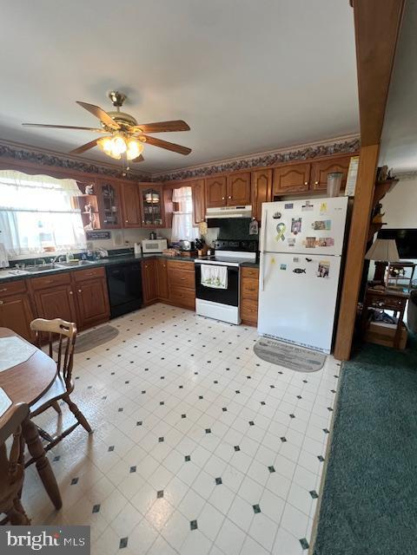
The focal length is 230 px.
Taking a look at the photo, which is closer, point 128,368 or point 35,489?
point 35,489

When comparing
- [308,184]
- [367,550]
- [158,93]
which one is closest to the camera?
[367,550]

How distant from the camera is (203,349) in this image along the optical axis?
108 inches

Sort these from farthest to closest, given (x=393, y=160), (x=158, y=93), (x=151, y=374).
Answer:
(x=393, y=160)
(x=151, y=374)
(x=158, y=93)

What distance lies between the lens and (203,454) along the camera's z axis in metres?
1.50

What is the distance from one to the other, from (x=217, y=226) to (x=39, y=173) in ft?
8.36

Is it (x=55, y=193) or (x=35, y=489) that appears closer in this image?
(x=35, y=489)

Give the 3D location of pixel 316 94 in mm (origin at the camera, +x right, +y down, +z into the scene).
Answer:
(872, -1474, 1823)

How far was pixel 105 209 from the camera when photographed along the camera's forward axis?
3711 millimetres

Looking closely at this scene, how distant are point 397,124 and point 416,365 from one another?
2.48m

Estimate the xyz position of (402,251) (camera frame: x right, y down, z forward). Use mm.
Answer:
(3980, -543, 4637)

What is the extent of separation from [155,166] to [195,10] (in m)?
2.95

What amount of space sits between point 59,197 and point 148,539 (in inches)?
148

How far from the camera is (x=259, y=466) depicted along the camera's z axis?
1.43 m

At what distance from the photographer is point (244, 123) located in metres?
2.32

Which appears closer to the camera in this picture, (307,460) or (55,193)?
(307,460)

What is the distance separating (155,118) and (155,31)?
1.00 meters

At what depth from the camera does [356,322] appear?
2.92 m

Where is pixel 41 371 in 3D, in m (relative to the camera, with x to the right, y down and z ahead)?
(-0.87, 0.49, 1.18)

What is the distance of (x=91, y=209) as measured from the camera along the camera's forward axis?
3.59m

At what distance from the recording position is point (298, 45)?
133 centimetres

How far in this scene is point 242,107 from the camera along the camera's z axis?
6.58 ft

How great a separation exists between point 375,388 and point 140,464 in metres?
2.03
